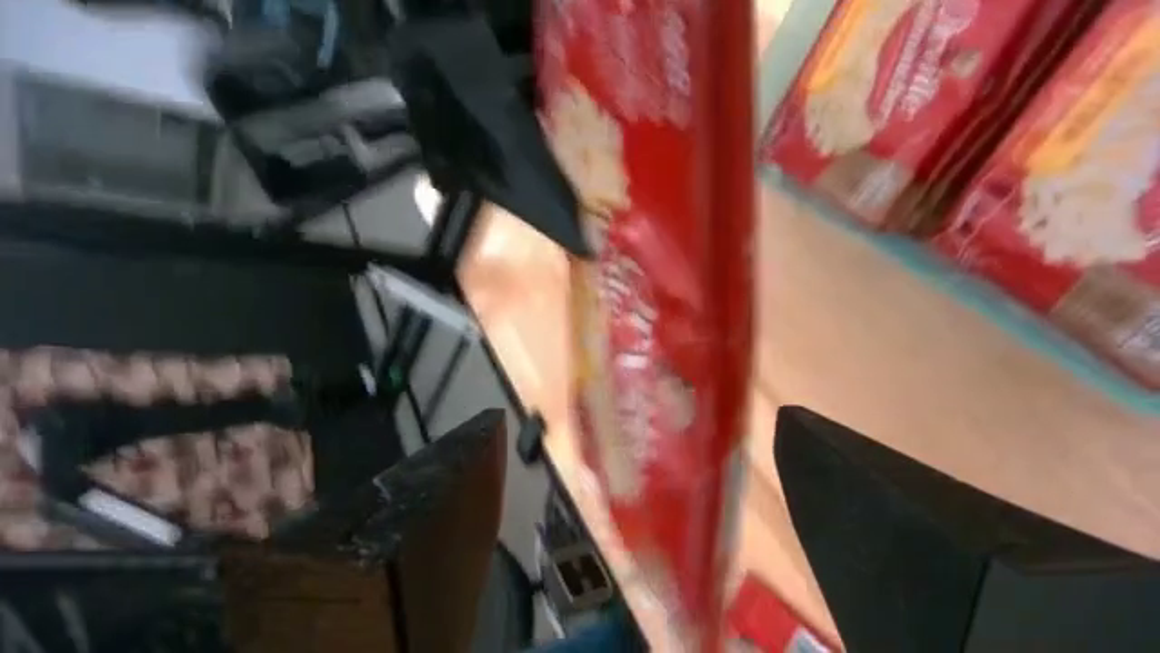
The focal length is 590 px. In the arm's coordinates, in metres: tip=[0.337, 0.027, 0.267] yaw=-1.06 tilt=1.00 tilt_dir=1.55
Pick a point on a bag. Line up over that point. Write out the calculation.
Bag: pixel (662, 345)
Where the gripper would land: (1072, 398)
Gap right in the picture ≈ -0.019 m
Gap up in the picture ≈ 0.017 m
Picture right, in the arm's axes = (cos(yaw), sin(yaw)) = (cos(-1.06), sin(-1.06)) = (0.489, -0.872)
Picture up, in the arm's axes = (-sin(yaw), cos(yaw)) = (0.872, 0.489)
Move = gap right × picture right + gap up × picture up = -0.019 × (0.489, -0.872) + 0.017 × (0.872, 0.489) = (0.006, 0.025) m
Goal = tip + move = (0.337, 0.027) + (0.006, 0.025) = (0.343, 0.052) m
Length of the move = √(0.006² + 0.025²) = 0.026 m
Lined up to begin with (within 0.02 m)? 0.026 ≥ 0.02, so no
